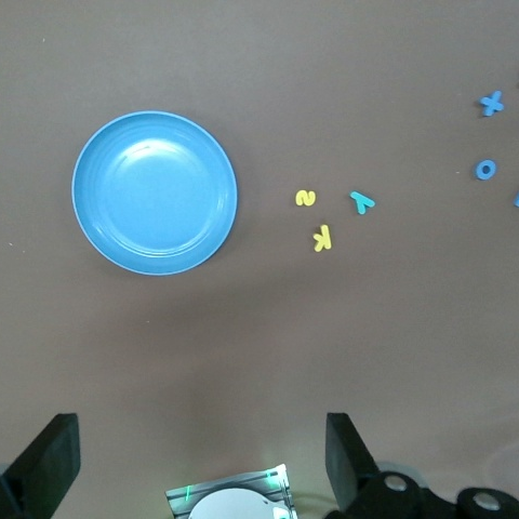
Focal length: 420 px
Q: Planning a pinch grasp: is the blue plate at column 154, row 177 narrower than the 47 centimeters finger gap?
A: yes
